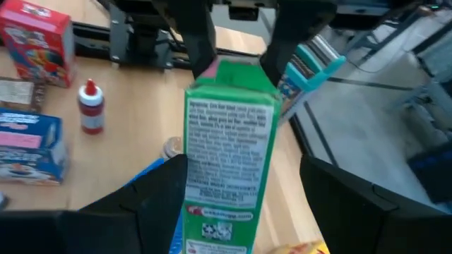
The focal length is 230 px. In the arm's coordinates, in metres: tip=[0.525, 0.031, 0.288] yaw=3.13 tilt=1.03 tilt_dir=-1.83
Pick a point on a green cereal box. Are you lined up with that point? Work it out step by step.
Green cereal box: pixel (233, 99)
Going straight down, the gripper lands at: (247, 165)
Gap right in the image ≈ -0.017 m
Gap up in the image ≈ 0.016 m
Image right, in the arm's axes = (cos(yaw), sin(yaw)) = (cos(3.13), sin(3.13)) = (-1.000, 0.012)
Image up, in the arm's axes = (-sin(yaw), cos(yaw)) = (-0.012, -1.000)
Move = gap right × image right + gap up × image up = -0.017 × (-1.000, 0.012) + 0.016 × (-0.012, -1.000) = (0.017, -0.016) m
New position = tip + move = (0.525, 0.031) + (0.017, -0.016) = (0.542, 0.015) m
Distance to move = √(0.017² + (-0.016)²) = 0.023 m
Lined up (within 0.02 m)? 0.023 ≥ 0.02, so no
